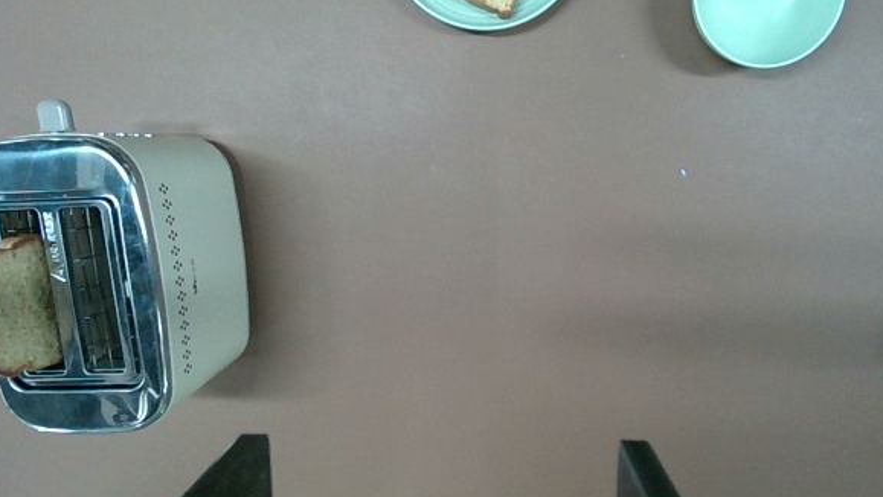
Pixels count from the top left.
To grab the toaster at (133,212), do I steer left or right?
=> Looks like left.
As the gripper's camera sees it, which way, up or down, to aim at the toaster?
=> Move up in the image.
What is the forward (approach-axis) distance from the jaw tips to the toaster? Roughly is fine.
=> Still 0.30 m.
